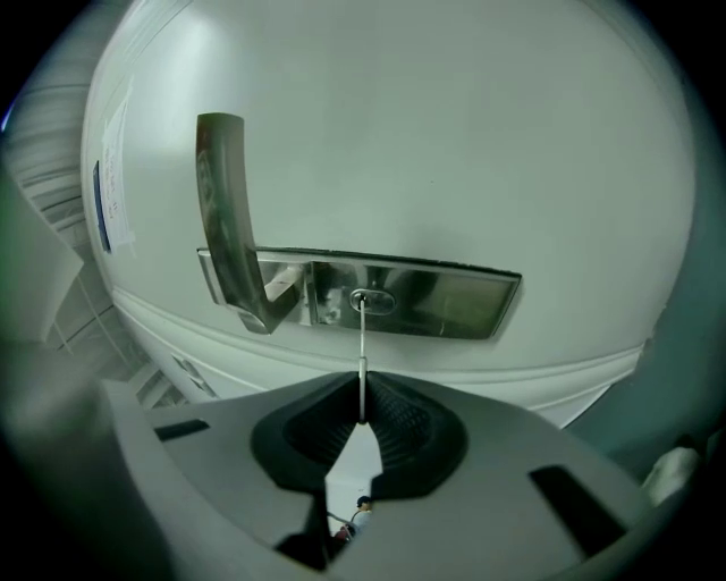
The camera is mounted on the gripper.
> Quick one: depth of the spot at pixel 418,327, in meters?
That's 0.148 meters.
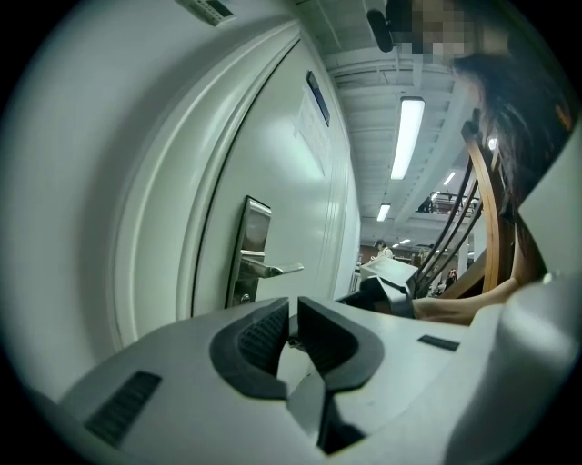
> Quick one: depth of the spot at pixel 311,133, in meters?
That's 0.441 meters.
